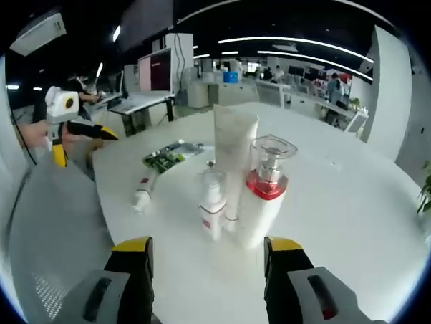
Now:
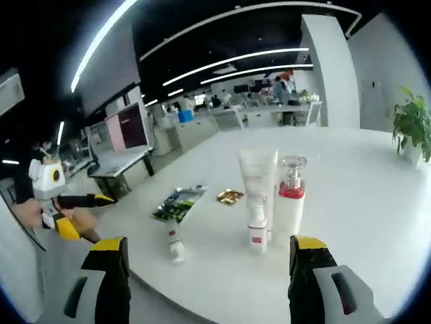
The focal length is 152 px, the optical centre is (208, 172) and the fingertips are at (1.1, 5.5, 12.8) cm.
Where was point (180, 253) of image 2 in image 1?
[140, 202]
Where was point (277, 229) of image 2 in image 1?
[239, 222]
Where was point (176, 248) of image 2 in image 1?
[140, 196]
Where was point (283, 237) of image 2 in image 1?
[243, 236]
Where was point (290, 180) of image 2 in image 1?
[264, 170]
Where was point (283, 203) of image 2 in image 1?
[246, 193]
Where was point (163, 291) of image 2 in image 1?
[110, 231]
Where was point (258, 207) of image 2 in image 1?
[212, 186]
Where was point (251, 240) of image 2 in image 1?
[202, 221]
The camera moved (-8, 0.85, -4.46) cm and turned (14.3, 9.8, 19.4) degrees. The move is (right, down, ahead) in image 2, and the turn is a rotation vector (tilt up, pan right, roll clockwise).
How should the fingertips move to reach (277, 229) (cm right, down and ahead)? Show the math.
Match in image 1: (239, 222)
Lens distortion: too large to triangulate
Depth by eye: about 22.9 cm
Right of the camera: about 11.8 cm
Down from the camera: about 9.9 cm
From the fingertips = (right, down, depth) - fingertips = (11.8, 9.9, 22.9) - (1.1, 5.5, 12.8) = (10.7, 4.4, 10.1) cm
Between the fingers? no
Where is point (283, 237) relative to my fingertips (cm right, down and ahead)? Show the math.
Match in image 1: (243, 236)
Lens distortion: too large to triangulate
Depth by eye: about 22.5 cm
Right of the camera: about 13.2 cm
Down from the camera: about 11.5 cm
From the fingertips = (right, down, depth) - fingertips = (13.2, 11.5, 22.5) - (1.1, 5.5, 12.8) = (12.1, 6.0, 9.7) cm
Between the fingers? no
